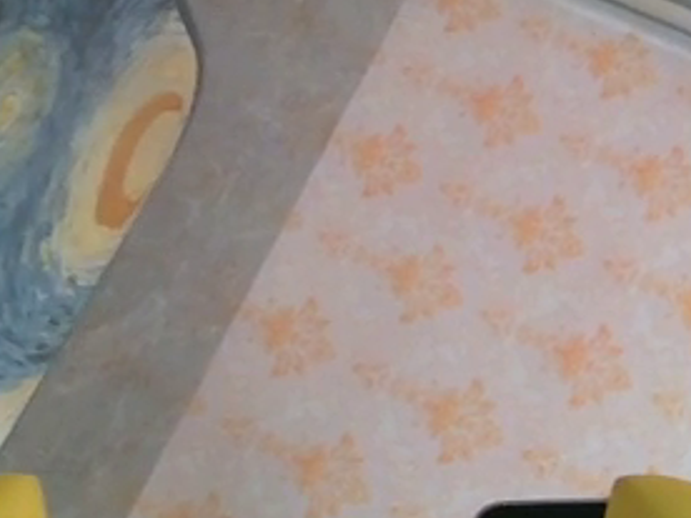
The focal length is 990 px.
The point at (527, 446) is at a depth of 0.66 metres.
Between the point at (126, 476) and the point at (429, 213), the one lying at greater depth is the point at (429, 213).
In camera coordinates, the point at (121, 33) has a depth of 0.10 metres.
